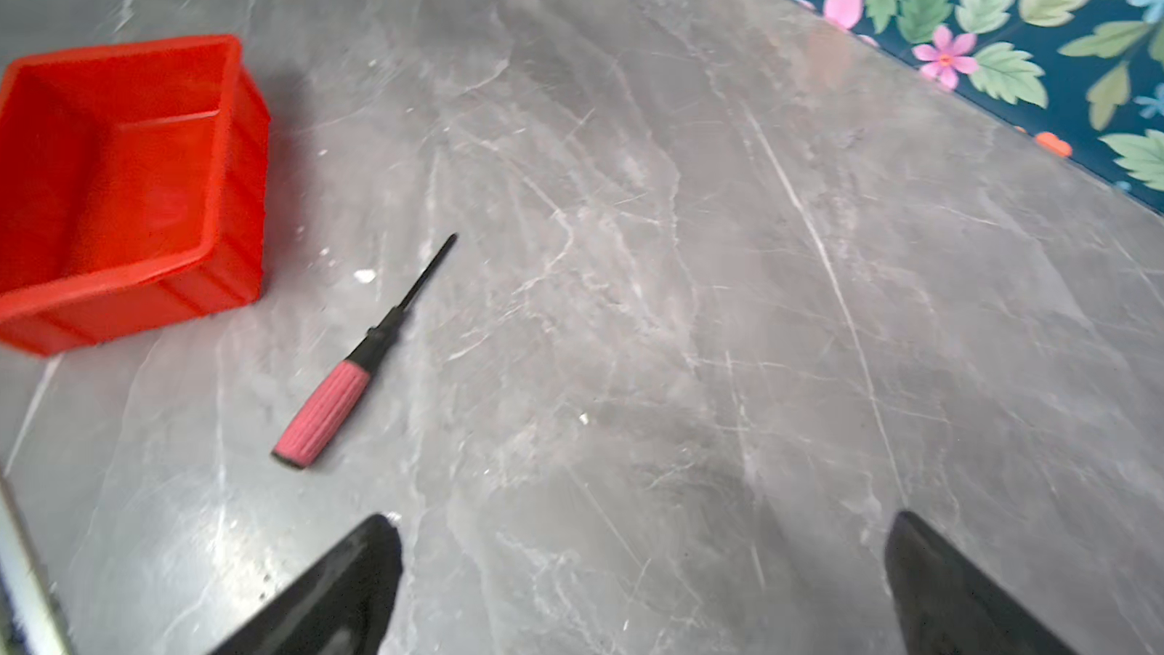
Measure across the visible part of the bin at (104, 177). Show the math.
True size ≈ 20.2 cm
Opposite edges: (70, 49), (101, 343)
Size in pixels = √((101 − 70)² + (343 − 49)²) = 296 px
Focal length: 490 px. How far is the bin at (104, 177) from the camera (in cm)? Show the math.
Distance = focal length × true size ÷ size in pixels = 490 × 20.2 ÷ 296 = 33.4 cm
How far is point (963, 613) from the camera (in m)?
0.07
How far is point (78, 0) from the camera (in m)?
0.49
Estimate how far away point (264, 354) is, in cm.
31.8
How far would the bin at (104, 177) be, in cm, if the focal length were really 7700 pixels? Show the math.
Distance = focal length × true size ÷ size in pixels = 7700 × 20.2 ÷ 296 = 525.5 cm
